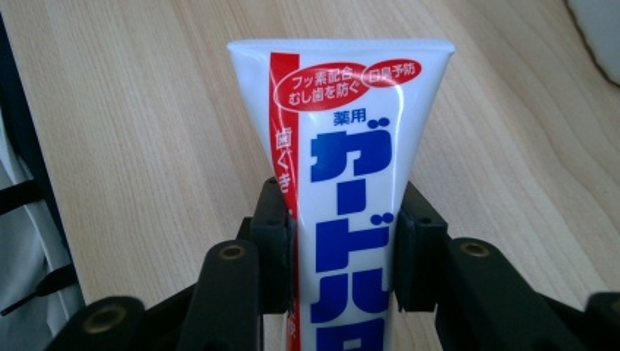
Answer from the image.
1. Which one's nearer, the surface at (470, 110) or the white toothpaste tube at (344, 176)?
the white toothpaste tube at (344, 176)
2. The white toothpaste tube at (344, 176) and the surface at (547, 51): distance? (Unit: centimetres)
~15.6 centimetres
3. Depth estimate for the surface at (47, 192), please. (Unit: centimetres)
~17.2 centimetres
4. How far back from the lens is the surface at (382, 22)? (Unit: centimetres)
~16.4 centimetres
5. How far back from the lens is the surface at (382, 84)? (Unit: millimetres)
~72 millimetres
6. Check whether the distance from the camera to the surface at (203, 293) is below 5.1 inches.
yes
